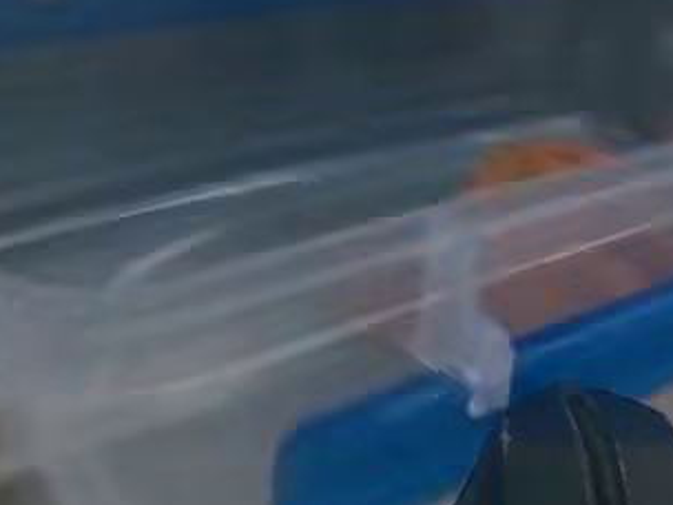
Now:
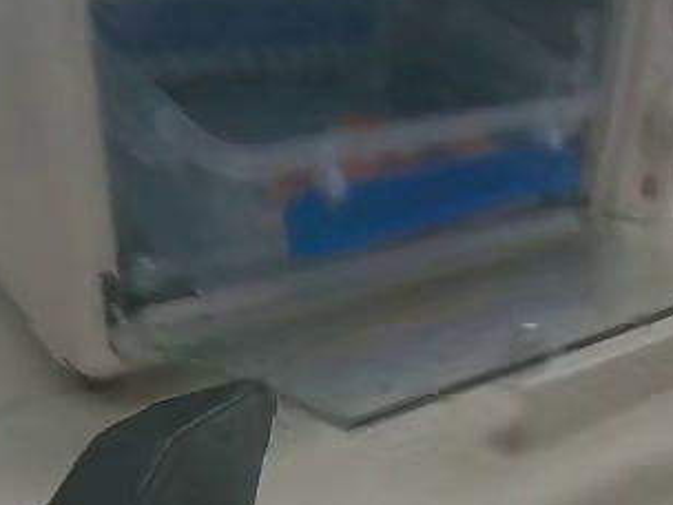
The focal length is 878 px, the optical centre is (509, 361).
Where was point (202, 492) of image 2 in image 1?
on the gripper
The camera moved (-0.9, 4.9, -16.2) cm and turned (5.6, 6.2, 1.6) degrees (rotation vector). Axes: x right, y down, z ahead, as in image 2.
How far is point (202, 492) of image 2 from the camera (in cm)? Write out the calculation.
Match in image 1: it moves with the camera, so can't triangulate
Depth by eye ≈ 7.8 cm
